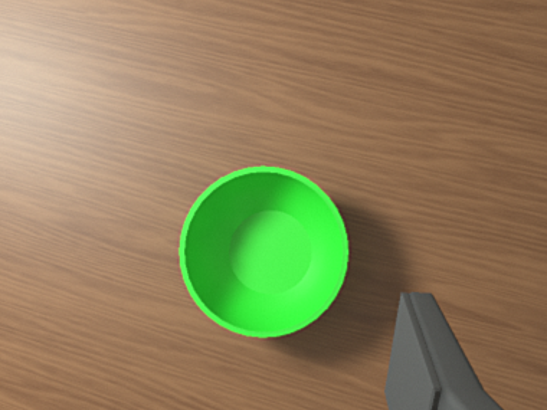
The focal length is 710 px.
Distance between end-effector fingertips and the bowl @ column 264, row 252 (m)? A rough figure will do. 0.31 metres
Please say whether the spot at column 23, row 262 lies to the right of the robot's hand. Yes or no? no
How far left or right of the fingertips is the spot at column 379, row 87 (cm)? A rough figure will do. 9 centimetres right
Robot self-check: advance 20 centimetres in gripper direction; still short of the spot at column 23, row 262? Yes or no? yes
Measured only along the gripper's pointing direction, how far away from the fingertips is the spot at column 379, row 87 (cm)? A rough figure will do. 32 centimetres
